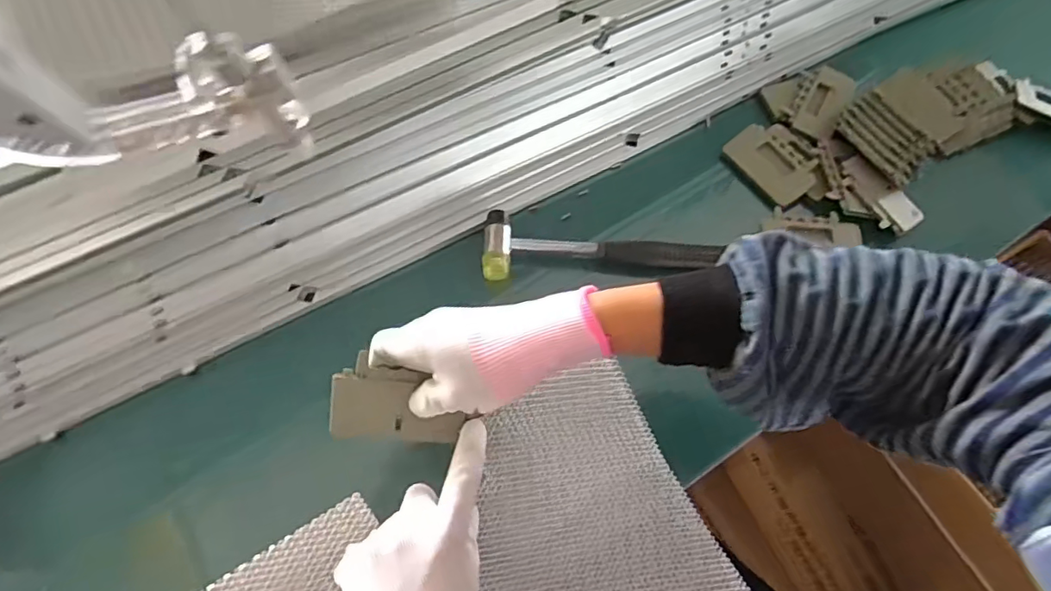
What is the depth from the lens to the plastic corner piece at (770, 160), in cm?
53.0
